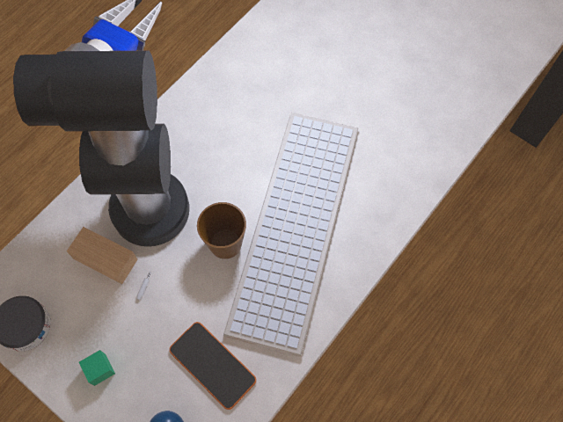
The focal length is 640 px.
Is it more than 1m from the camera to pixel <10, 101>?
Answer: Yes.
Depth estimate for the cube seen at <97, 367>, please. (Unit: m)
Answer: ~0.996m.
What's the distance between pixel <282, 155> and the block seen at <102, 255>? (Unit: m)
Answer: ~0.360m.
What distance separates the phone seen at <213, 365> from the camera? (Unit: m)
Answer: ~1.026m.
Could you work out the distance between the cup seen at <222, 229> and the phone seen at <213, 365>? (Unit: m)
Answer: ~0.233m.
